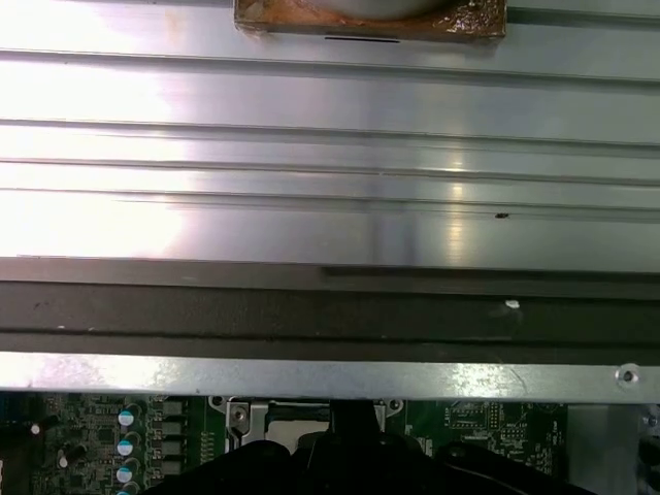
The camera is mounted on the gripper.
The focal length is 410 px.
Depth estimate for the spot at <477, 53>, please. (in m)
About 0.243 metres
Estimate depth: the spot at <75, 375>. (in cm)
About 6.7 centimetres
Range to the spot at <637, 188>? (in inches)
About 9.9 inches
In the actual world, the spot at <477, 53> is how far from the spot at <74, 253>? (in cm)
About 27.0 centimetres
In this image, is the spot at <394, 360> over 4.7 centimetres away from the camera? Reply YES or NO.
YES
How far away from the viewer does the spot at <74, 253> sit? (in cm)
About 24.4 centimetres
